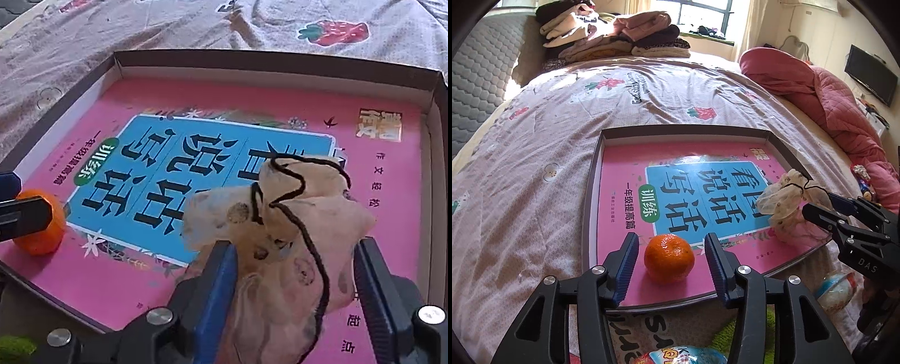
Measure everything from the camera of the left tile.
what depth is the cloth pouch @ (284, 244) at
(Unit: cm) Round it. 12 cm
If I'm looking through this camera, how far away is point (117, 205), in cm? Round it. 22 cm
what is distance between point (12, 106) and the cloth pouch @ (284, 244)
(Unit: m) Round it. 0.36 m
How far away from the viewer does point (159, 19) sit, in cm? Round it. 41 cm
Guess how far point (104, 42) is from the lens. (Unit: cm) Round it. 41 cm
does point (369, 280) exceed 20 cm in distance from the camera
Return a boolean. False
